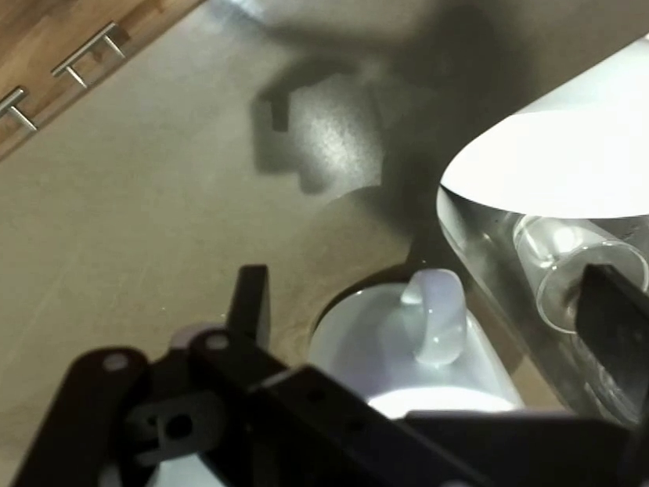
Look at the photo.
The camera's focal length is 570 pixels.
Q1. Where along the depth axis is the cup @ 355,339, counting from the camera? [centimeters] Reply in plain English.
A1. The cup @ 355,339 lies at roughly 21.6cm from the camera.

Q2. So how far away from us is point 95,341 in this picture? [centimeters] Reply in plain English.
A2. Point 95,341 appears at a camera distance of 26.5cm.

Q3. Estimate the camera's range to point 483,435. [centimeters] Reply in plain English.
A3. The camera is separated from point 483,435 by 9.3cm.

